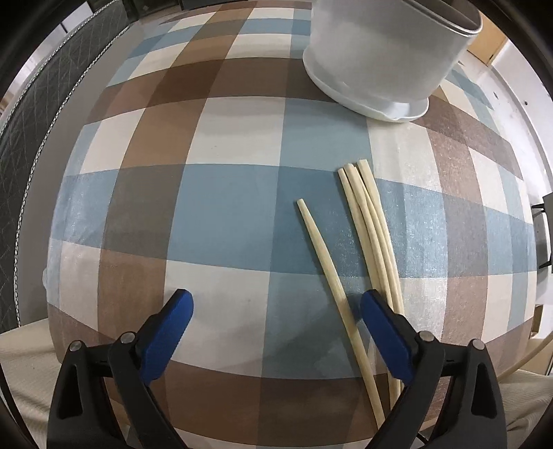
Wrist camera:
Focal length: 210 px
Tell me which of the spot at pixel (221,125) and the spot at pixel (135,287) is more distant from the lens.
The spot at pixel (221,125).

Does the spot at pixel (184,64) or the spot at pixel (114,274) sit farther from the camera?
The spot at pixel (184,64).

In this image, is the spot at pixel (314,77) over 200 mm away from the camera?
No.

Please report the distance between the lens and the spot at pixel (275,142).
131 mm.

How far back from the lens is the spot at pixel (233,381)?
105 mm.

